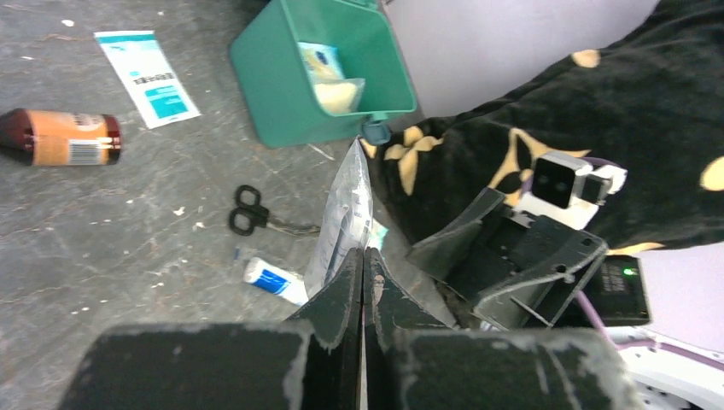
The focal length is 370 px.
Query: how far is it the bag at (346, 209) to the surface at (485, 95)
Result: 0.729 metres
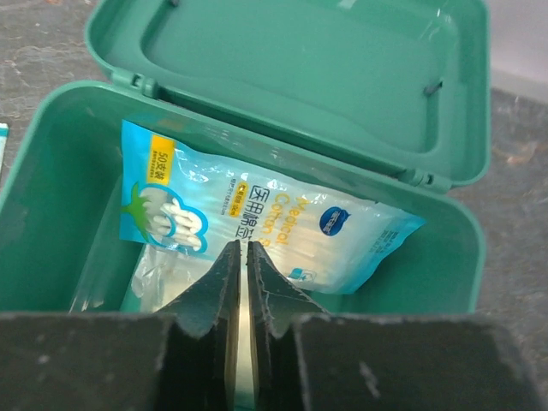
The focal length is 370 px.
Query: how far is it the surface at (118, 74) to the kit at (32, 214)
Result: 0.077 metres
